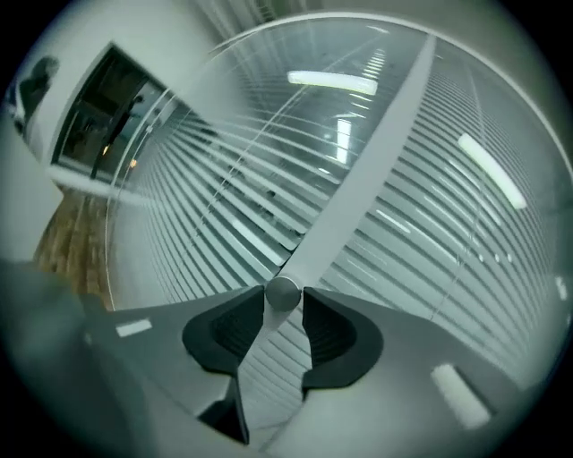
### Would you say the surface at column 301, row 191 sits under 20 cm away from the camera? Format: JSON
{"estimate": true}

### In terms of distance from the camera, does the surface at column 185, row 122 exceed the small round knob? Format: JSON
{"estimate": true}

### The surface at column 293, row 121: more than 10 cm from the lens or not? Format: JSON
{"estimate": true}

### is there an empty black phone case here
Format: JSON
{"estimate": false}

